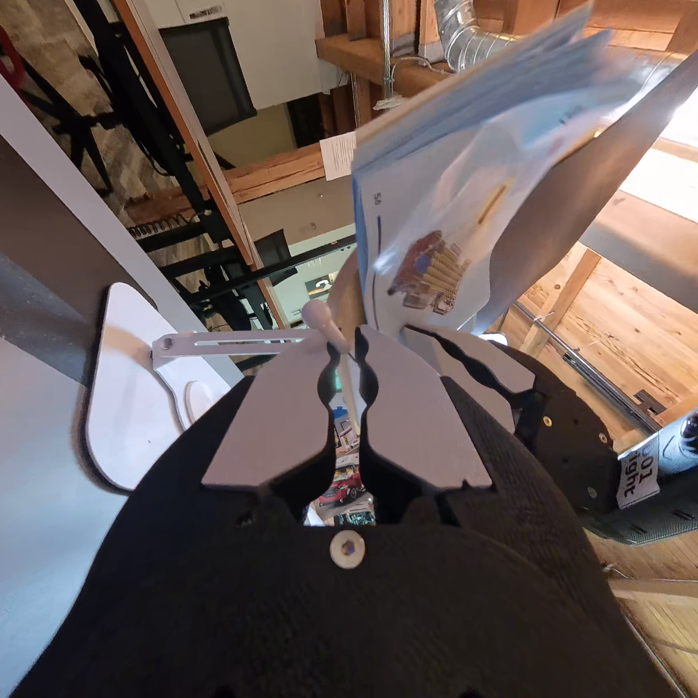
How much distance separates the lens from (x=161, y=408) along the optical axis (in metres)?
0.223

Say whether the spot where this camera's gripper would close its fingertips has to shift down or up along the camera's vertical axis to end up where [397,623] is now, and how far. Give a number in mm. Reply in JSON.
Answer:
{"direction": "down", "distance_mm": 48}

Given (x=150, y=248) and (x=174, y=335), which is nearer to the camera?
(x=174, y=335)

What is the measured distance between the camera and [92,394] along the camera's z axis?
0.536 feet

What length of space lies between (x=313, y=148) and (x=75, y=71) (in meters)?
1.822

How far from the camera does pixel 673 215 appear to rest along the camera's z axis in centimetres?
151.5

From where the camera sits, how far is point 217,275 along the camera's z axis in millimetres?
2041

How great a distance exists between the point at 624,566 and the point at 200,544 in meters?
5.499

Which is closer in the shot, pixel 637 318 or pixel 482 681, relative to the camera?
pixel 482 681

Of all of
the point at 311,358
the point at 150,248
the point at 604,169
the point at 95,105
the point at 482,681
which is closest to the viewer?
the point at 482,681

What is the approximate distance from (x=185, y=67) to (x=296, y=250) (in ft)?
10.792

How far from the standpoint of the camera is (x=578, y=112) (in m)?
0.126

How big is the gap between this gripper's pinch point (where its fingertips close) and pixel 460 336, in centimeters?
9.4

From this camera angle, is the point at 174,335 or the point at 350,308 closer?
the point at 350,308

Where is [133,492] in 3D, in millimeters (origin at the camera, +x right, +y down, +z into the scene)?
(-45, 30, 62)

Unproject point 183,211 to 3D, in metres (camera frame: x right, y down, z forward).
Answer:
(-1.187, -0.985, 2.095)

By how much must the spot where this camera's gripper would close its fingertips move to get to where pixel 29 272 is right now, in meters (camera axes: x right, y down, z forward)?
(-0.173, -0.032, 0.014)

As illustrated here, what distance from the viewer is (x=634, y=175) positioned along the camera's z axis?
63.54 inches

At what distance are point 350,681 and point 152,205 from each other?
270.1 cm

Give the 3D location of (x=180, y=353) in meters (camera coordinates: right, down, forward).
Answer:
(-0.130, 0.003, 0.225)

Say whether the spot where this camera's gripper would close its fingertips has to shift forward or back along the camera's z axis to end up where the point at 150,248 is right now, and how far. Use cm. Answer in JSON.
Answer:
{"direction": "forward", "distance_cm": 146.8}

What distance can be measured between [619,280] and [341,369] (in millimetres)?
3266

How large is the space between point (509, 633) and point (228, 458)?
0.060m

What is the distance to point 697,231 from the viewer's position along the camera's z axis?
141.5 cm

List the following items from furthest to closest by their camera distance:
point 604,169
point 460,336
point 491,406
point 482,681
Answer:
point 604,169 → point 460,336 → point 491,406 → point 482,681

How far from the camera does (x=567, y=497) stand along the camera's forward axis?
6.32 inches

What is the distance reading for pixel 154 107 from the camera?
1.082 m
